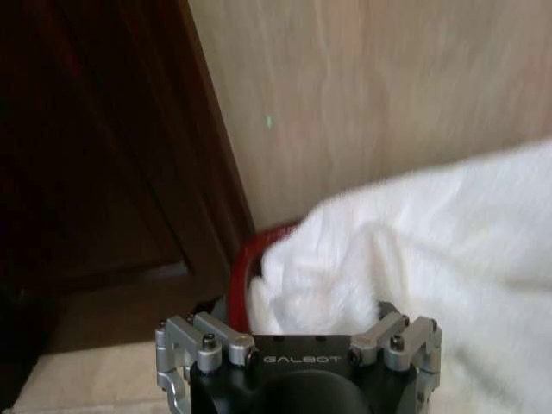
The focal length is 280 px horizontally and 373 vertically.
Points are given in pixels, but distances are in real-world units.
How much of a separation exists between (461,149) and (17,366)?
0.984 m

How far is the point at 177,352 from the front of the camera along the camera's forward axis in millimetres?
150

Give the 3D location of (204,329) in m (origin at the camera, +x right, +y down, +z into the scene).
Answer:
(-0.039, 0.047, 0.144)

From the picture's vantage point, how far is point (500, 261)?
0.763ft

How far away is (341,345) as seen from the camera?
0.450 feet

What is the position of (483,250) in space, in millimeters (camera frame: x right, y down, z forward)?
(174, 26, 238)

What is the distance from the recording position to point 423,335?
0.140m

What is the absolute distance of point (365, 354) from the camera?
0.415ft

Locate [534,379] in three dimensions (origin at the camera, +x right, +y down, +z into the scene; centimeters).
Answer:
(17.6, 8.8, 19.2)

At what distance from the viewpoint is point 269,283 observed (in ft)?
0.953

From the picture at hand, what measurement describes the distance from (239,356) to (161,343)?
0.177ft

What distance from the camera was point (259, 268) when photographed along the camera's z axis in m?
0.307

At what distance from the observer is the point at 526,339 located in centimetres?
20.3

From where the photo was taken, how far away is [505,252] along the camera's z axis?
0.233 meters
